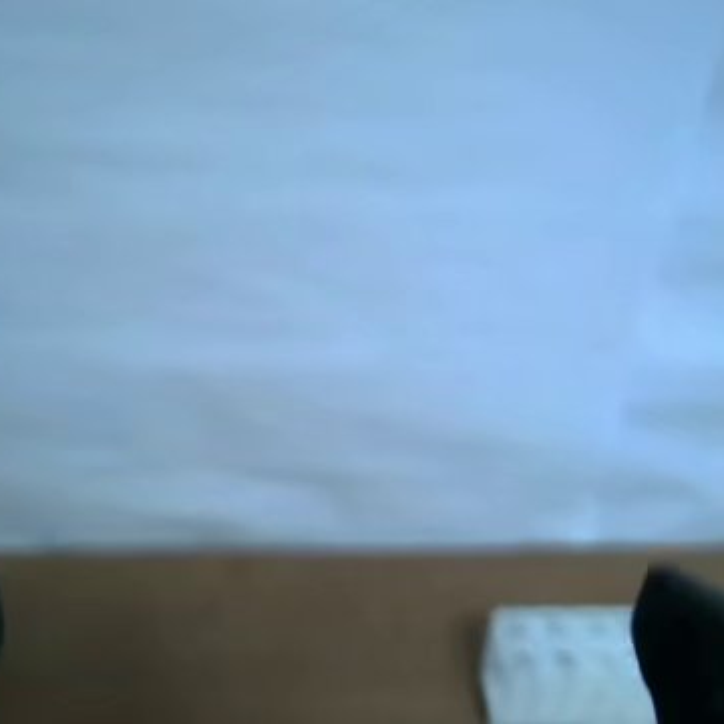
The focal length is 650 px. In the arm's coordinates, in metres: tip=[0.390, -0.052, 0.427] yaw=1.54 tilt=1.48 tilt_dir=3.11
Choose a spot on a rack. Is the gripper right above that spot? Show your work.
Rack: at (562, 660)
Where the gripper would land: below the picture
Offset right in the picture ~ 0.153 m
Offset up in the picture ~ 0.219 m
Picture right, in the arm's axes = (cos(yaw), sin(yaw)) = (cos(1.54), sin(1.54)) = (0.031, 1.000)
Picture up, in the arm's axes = (-sin(yaw), cos(yaw)) = (-1.000, 0.031)
Move = offset right * picture right + offset up * picture up = 0.153 * (0.031, 1.000) + 0.219 * (-1.000, 0.031) = (-0.214, 0.160) m
Target = tip + move = (0.390, -0.052) + (-0.214, 0.160) = (0.176, 0.108) m
Length of the move = sqrt((-0.214)**2 + 0.160**2) = 0.267 m
Lined up (within 0.02 m)? 0.267 >= 0.02, so no
